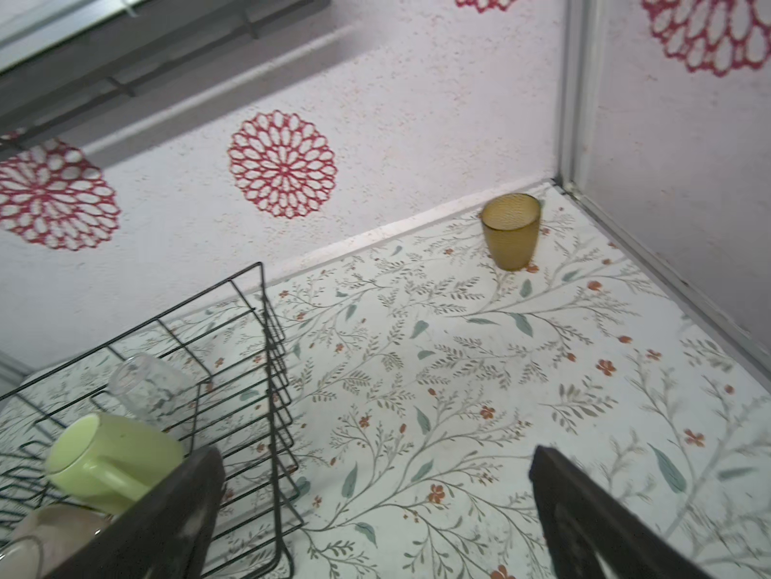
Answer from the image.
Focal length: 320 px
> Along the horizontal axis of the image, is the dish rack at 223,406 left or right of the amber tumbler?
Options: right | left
left
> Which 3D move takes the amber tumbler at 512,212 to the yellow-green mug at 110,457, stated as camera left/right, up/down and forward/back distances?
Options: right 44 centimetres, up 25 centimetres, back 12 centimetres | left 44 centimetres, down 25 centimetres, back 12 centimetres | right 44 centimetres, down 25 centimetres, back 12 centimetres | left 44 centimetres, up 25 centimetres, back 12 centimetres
left 44 centimetres, down 25 centimetres, back 12 centimetres
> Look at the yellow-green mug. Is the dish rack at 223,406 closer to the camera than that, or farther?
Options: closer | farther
farther
